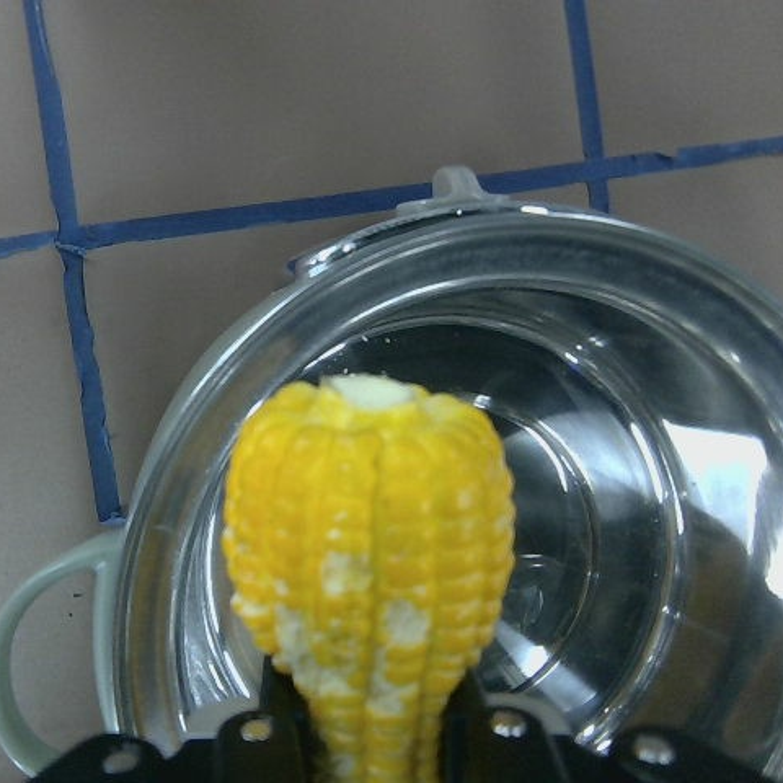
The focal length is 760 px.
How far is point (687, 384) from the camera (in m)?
0.26
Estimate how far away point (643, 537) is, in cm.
30.9
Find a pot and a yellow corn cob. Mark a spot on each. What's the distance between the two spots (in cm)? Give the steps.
Pot: at (645, 384), depth ≈ 27.1 cm
Yellow corn cob: at (369, 506), depth ≈ 11.7 cm
Difference in the image plane ≈ 11.5 cm
Depth difference = 27.1 − 11.7 = 15.4 cm
Distance = √(difference in the image plane² + depth difference²) = √(11.5² + 15.4²) = 19.2 cm
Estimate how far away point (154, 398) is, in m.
0.34
